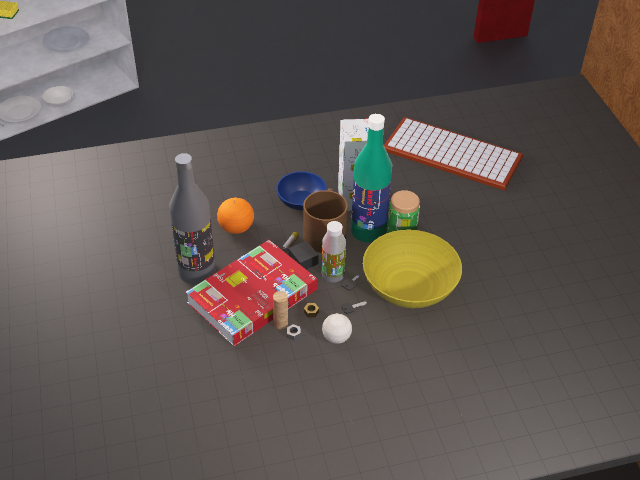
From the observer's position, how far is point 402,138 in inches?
84.69

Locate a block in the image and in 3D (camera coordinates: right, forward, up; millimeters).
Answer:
(304, 254), at (-32, 1865, -30)

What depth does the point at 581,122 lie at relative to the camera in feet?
7.308

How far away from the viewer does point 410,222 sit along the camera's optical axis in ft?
6.169

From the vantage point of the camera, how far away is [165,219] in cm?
197.2

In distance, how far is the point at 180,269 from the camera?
5.996ft

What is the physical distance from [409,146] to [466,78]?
163.7cm

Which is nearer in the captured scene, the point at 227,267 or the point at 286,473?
the point at 286,473

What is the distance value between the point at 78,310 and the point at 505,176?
3.198 ft

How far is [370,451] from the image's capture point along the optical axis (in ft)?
5.170

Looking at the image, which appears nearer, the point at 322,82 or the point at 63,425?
the point at 63,425

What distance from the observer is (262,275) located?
181.6 centimetres

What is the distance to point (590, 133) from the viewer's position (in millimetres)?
2198

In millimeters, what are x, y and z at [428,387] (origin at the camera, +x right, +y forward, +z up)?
(199, 1671, -271)

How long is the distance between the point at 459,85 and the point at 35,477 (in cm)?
255.0

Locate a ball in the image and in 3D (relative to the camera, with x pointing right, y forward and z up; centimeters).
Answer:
[337,328], at (3.3, 170.1, -16.5)

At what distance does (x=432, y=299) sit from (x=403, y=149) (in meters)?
0.505

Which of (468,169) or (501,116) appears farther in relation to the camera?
(501,116)

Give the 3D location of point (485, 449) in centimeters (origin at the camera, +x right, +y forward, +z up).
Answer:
(28.7, 158.2, -36.4)
